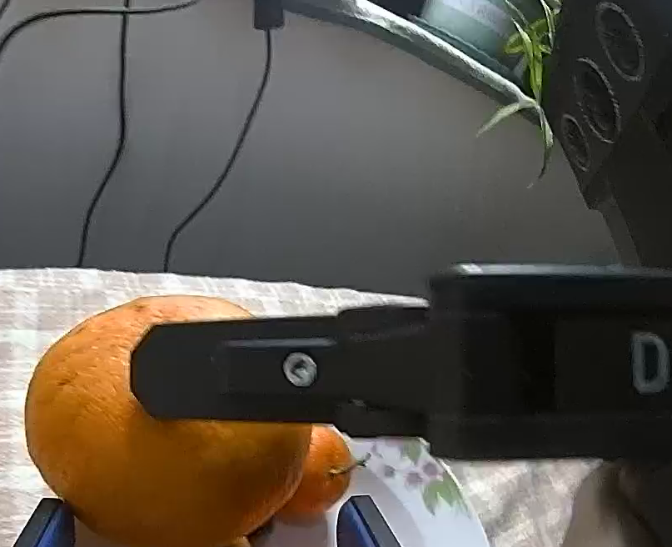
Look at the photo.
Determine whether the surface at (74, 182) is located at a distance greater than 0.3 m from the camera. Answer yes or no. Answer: Yes
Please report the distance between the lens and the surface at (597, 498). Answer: 9.5 cm
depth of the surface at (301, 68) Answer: 39.1 cm
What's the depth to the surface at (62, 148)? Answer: 33.7 cm
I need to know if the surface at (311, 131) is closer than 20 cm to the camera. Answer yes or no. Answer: No
